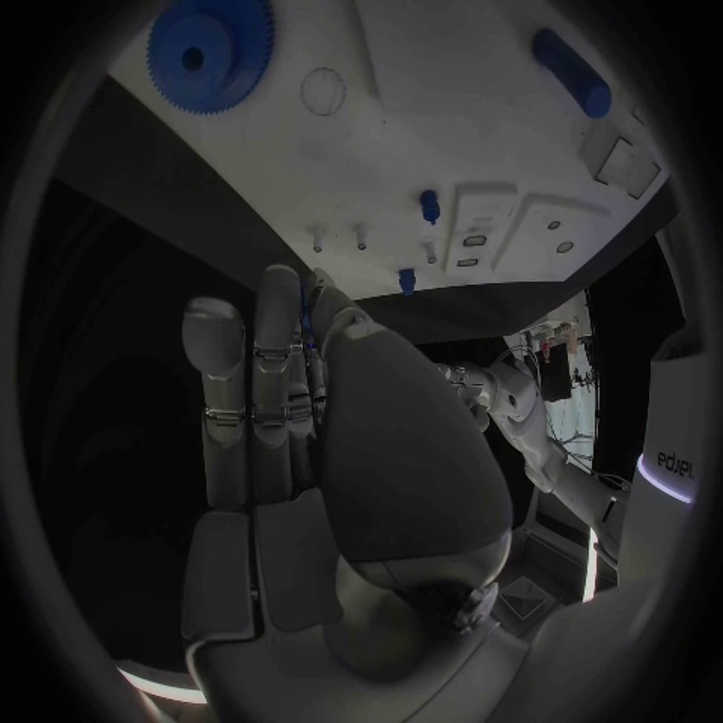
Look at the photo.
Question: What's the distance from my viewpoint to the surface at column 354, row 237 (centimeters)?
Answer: About 18.3 centimeters from the camera.

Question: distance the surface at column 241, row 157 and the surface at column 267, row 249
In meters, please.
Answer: The distance is about 0.097 meters.

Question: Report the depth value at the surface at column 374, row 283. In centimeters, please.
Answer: The depth is 27.2 centimeters.

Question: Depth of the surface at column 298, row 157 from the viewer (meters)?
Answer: 0.103 meters, roughly.

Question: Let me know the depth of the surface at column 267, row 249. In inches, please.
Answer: Somewhere near 7.4 inches.

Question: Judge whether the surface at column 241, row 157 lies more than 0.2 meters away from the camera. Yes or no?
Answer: No

